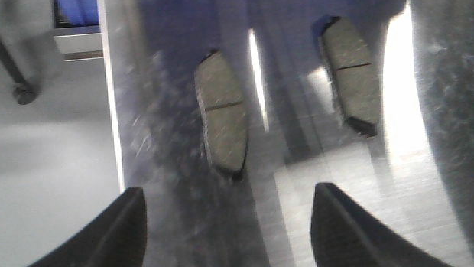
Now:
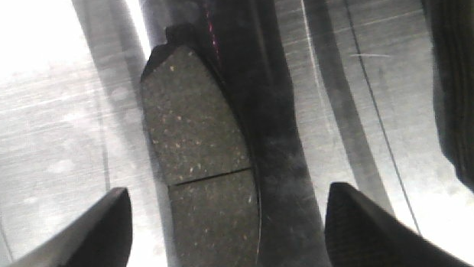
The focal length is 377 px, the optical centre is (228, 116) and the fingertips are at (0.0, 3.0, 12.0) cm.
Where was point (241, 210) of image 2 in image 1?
[238, 120]
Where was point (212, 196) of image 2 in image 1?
[225, 113]
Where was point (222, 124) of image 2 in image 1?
[231, 82]
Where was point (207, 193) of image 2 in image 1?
[223, 112]
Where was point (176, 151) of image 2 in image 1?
[210, 92]
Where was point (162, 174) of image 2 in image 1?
[203, 102]
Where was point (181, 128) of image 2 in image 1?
[213, 83]
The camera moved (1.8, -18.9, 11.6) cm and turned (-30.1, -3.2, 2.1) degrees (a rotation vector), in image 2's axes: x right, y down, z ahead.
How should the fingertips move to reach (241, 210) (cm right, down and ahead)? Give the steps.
Match in image 1: (238, 120)
Lens distortion: small
With the camera's turn undone = (238, 120) rotated by (30.1, 3.2, -2.1) degrees = (259, -99)
Parallax in y = -99 - 210 = -309 px
Pixels from centre = -99 - 116 = -215 px
Depth = (focal length * move down - pixels from centre * move ahead) / parallax = (377 * (-18.9) - (-215) * 11.6) / (-309) = (-7125.3 - (-2494)) / (-309) = -4631.3 / (-309) = 15.0 cm
Right of the camera = (x - centre x) * depth / focal length = (241 - 228) * 15.0 / 377 = 0.5 cm
Down from the camera = (y - centre y) * depth / focal length = (210 - 116) * 15.0 / 377 = 3.7 cm
Offset = (right, down, depth) - fingertips = (0.5, 3.7, 15.0) - (0.0, 3.0, 12.0) = (0.5, 0.7, 3.0) cm
Would closing now pinch that exact spot? no
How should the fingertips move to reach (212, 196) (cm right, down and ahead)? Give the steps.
Match in image 1: (225, 113)
Lens distortion: small
With the camera's turn undone = (225, 113) rotated by (30.1, 3.2, -2.1) degrees = (244, -107)
Parallax in y = -107 - 196 = -303 px
Pixels from centre = -107 - 116 = -223 px
Depth = (focal length * move down - pixels from centre * move ahead) / parallax = (377 * (-18.9) - (-223) * 11.6) / (-303) = (-7125.3 - (-2586.8)) / (-303) = -4538.5 / (-303) = 15.0 cm
Right of the camera = (x - centre x) * depth / focal length = (212 - 228) * 15.0 / 377 = -0.6 cm
Down from the camera = (y - centre y) * depth / focal length = (196 - 116) * 15.0 / 377 = 3.2 cm
Offset = (right, down, depth) - fingertips = (-0.6, 3.2, 15.0) - (0.0, 3.0, 12.0) = (-0.6, 0.2, 3.0) cm
Would closing now pinch that exact spot? no
